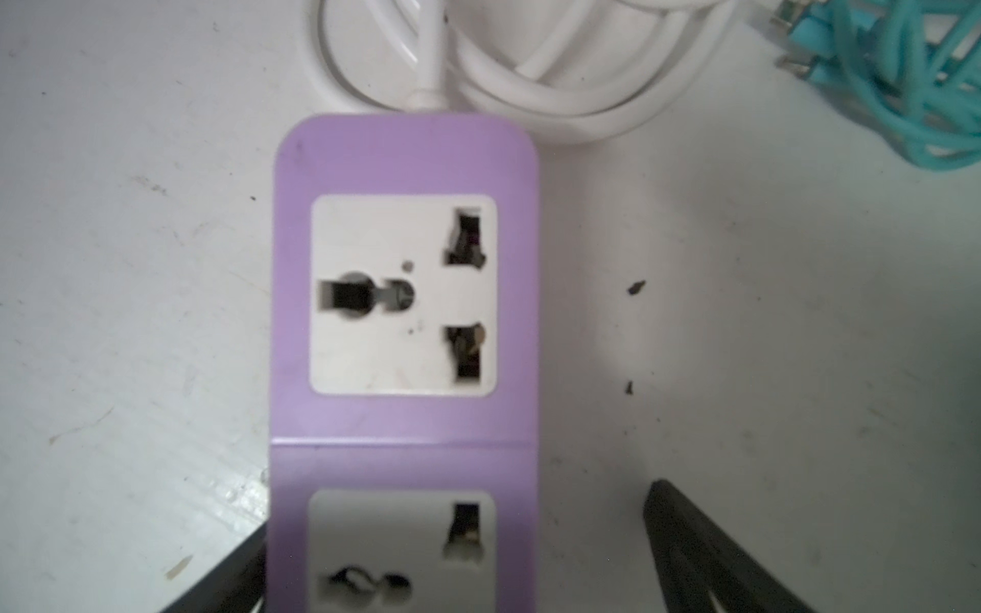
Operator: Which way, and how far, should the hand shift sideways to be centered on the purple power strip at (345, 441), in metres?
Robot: left by 0.026
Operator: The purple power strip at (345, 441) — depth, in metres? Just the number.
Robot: 0.062
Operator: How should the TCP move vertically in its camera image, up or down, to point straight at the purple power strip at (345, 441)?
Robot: up
